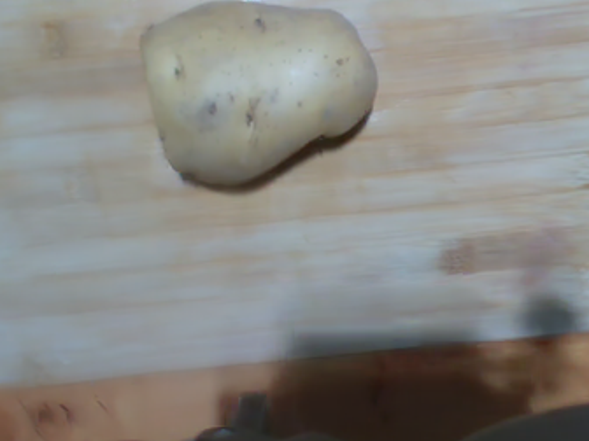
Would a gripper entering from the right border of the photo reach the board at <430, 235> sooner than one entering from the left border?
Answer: yes
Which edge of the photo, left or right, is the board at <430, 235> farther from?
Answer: left
